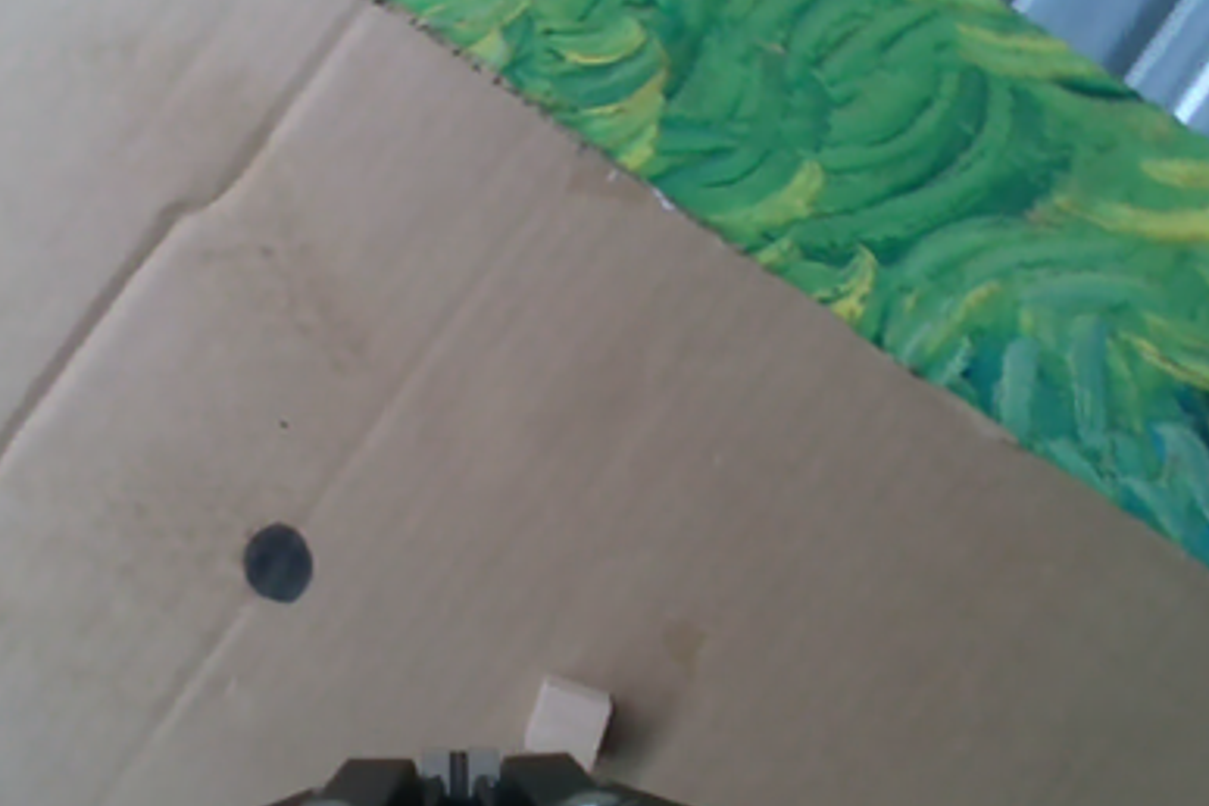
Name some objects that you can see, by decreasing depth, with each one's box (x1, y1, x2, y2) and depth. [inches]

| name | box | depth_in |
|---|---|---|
| black round disc | [244, 522, 312, 603] | 16.6 |
| small wooden block | [525, 678, 612, 772] | 15.6 |

